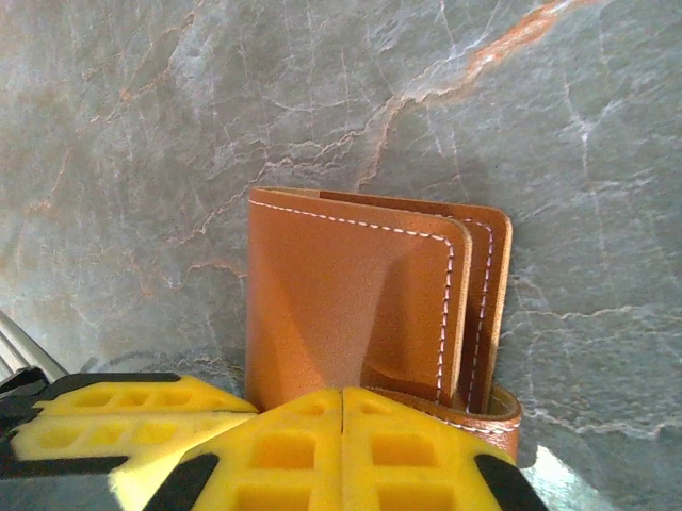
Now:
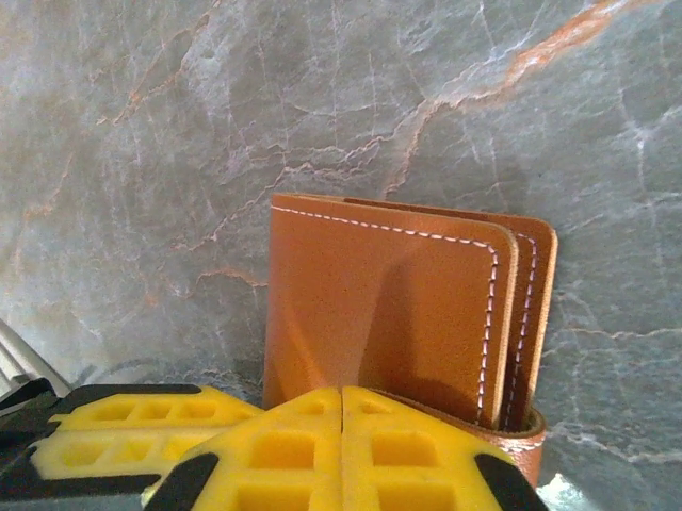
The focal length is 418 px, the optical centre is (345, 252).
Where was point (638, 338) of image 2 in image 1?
[584, 318]
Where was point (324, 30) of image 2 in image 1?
[300, 29]
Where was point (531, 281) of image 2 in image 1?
[488, 267]
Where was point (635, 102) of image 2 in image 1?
[579, 97]
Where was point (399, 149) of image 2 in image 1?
[370, 143]
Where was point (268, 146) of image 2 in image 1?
[250, 142]
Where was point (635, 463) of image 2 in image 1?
[582, 434]
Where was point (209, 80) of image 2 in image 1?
[195, 78]
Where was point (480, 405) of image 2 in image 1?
[439, 385]
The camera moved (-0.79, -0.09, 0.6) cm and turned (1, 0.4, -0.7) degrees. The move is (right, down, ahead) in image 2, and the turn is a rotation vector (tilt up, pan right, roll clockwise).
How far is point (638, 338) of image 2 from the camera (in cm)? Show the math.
Match in image 1: (584, 318)
Lens distortion: small
Corrected for the turn = (584, 318) rotated by (-1, -0.4, 0.7) degrees = (580, 328)
Parallax in x = 580 − 638 = -58 px
Pixels from centre = 580 − 345 = 235 px
Depth = (focal length × move right − pixels from centre × move ahead) ÷ parallax = (418 × (-0.79) − 235 × 0.6) ÷ (-58) = (-330.22 − 141) ÷ (-58) = -471.22 ÷ (-58) = 8.1 cm
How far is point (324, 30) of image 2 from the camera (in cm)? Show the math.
Match in image 1: (300, 29)
Lens distortion: small
Corrected for the turn = (300, 29) rotated by (-1, -0.4, 0.7) degrees = (300, 38)
Parallax in x = 300 − 324 = -24 px
Pixels from centre = 300 − 345 = -45 px
Depth = (focal length × move right − pixels from centre × move ahead) ÷ parallax = (418 × (-0.79) − (-45) × 0.6) ÷ (-24) = (-330.22 − (-27)) ÷ (-24) = -303.22 ÷ (-24) = 12.6 cm
